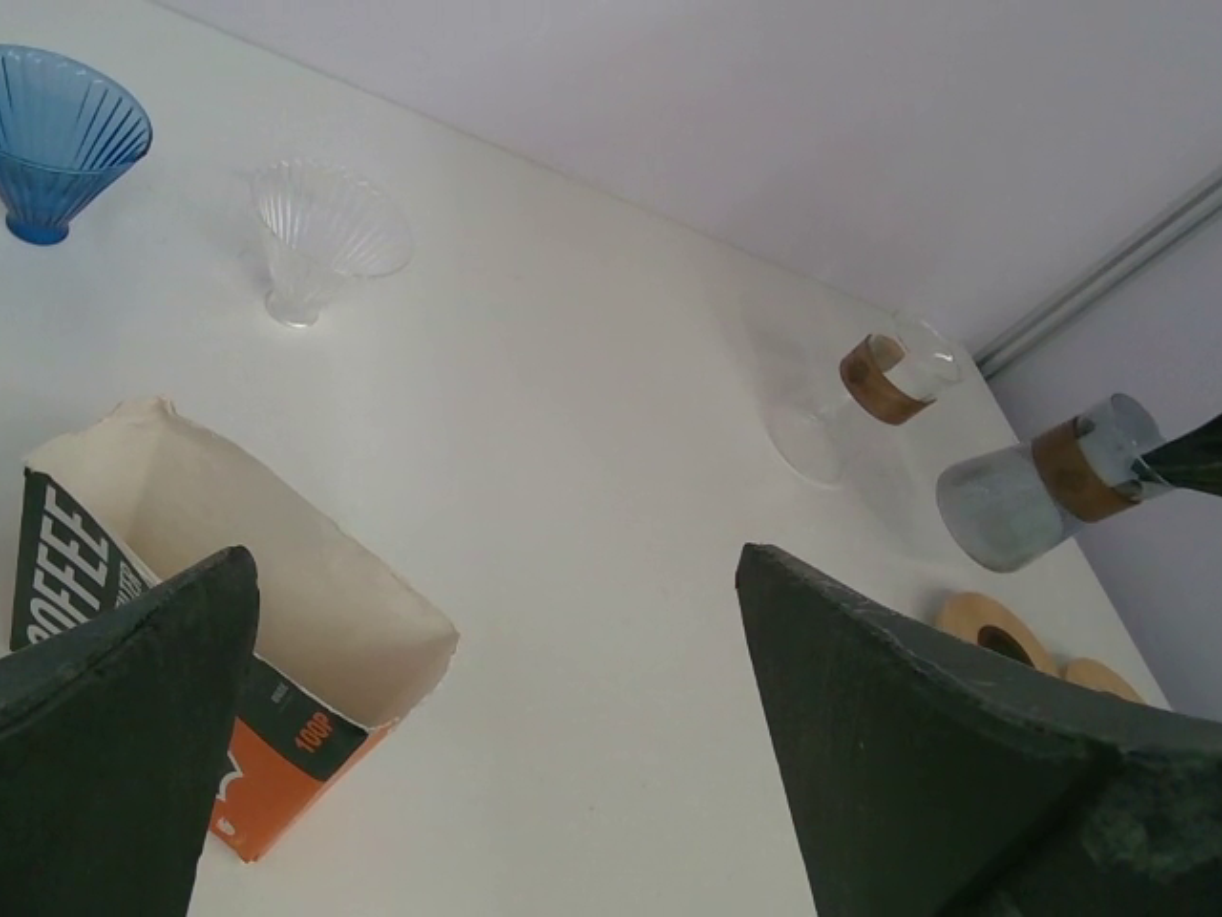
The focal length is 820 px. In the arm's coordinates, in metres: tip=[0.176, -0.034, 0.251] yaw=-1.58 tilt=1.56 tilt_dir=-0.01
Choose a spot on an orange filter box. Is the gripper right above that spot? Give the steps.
Orange filter box: pixel (149, 495)
Where the gripper would land: (220, 861)
Gap right in the picture ~ -0.064 m
Gap up in the picture ~ 0.097 m
Picture right, in the arm's axes = (cos(yaw), sin(yaw)) = (cos(-1.58), sin(-1.58)) = (-0.009, -1.000)
Picture up, in the arm's axes = (-sin(yaw), cos(yaw)) = (1.000, -0.009)
Move = gap right * picture right + gap up * picture up = -0.064 * (-0.009, -1.000) + 0.097 * (1.000, -0.009) = (0.098, 0.063) m
New position = tip + move = (0.176, -0.034) + (0.098, 0.063) = (0.274, 0.029) m
Length of the move = sqrt(0.098**2 + 0.063**2) = 0.117 m
Lined up (within 0.02 m)? 0.117 >= 0.02, so no
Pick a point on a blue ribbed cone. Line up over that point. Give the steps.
Blue ribbed cone: pixel (54, 128)
Where the gripper would land: (220, 861)
Gap right in the picture ~ -0.167 m
Gap up in the picture ~ 0.324 m
Picture right, in the arm's axes = (cos(yaw), sin(yaw)) = (cos(-1.58), sin(-1.58)) = (-0.009, -1.000)
Picture up, in the arm's axes = (-sin(yaw), cos(yaw)) = (1.000, -0.009)
Move = gap right * picture right + gap up * picture up = -0.167 * (-0.009, -1.000) + 0.324 * (1.000, -0.009) = (0.326, 0.164) m
New position = tip + move = (0.176, -0.034) + (0.326, 0.164) = (0.502, 0.130) m
Length of the move = sqrt(0.326**2 + 0.164**2) = 0.365 m
Lined up already (within 0.02 m)? 0.365 >= 0.02, so no
